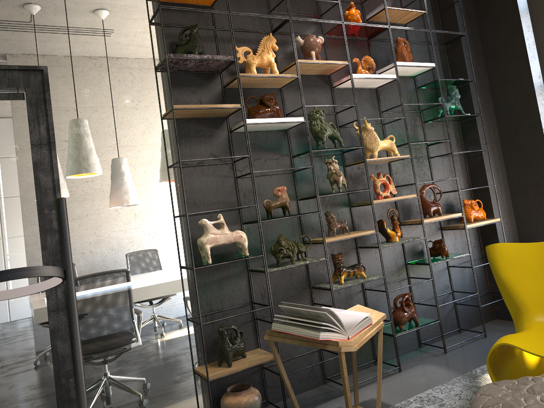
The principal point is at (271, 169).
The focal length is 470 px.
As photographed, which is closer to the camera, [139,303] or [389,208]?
[139,303]

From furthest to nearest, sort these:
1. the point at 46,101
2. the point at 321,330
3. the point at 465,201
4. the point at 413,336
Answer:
the point at 465,201 > the point at 413,336 > the point at 46,101 > the point at 321,330

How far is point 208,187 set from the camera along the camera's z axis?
3.29m

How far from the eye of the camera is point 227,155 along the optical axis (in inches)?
134

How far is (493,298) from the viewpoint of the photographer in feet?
14.8

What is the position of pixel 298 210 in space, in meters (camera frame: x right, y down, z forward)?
(0.20, 0.31, 3.62)

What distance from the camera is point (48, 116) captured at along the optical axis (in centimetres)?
291

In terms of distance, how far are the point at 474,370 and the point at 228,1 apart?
3.13 meters

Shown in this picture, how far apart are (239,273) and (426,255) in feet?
6.00

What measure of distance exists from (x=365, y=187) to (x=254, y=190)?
3.98ft

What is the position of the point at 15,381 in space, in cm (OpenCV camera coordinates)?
(-145, 120, 266)

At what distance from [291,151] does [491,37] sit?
8.23 feet

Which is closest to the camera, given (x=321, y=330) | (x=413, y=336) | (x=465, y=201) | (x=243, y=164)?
(x=321, y=330)

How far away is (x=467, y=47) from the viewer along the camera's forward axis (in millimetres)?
4614

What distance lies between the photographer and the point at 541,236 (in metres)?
4.36

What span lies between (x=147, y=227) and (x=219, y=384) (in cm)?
115

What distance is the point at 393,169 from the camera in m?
4.16

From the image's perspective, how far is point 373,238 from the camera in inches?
155

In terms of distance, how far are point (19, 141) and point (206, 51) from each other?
140 cm

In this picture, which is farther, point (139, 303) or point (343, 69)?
point (343, 69)

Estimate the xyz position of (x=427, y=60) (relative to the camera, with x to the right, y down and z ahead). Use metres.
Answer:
(1.51, -1.06, 4.57)

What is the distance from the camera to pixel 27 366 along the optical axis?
2701 mm

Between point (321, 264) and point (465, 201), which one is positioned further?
point (465, 201)
